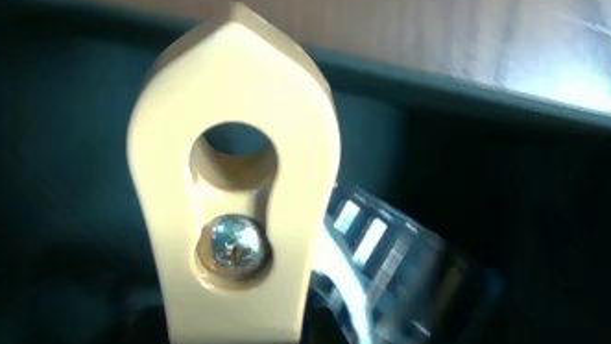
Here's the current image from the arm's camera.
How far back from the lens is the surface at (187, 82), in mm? About 70 millimeters.
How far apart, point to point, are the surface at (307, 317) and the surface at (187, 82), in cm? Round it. About 4 centimeters.
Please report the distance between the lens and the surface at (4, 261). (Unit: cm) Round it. About 18 centimeters.
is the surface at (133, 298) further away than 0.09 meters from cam Yep.
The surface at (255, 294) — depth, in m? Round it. About 0.08 meters.
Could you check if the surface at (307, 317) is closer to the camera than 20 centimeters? Yep.
